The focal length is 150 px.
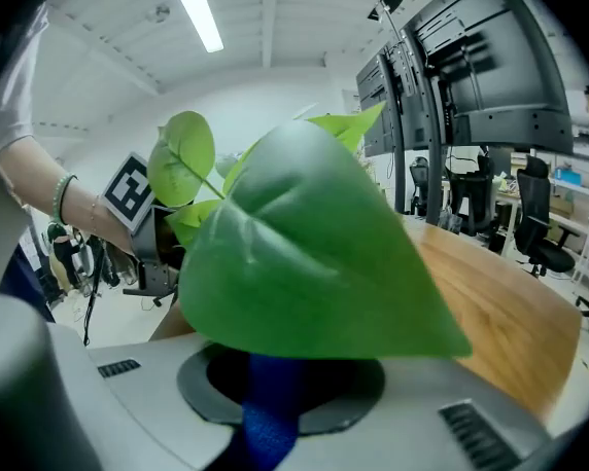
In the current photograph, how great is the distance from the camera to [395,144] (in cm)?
59.3

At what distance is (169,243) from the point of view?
0.147 meters

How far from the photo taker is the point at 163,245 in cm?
14.1

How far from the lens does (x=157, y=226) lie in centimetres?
13.2

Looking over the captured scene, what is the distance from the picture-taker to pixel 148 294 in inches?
5.43

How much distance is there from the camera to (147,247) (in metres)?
0.129

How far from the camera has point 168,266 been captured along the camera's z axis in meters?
0.146

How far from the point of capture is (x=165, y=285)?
0.143m

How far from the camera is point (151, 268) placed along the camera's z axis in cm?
13.7
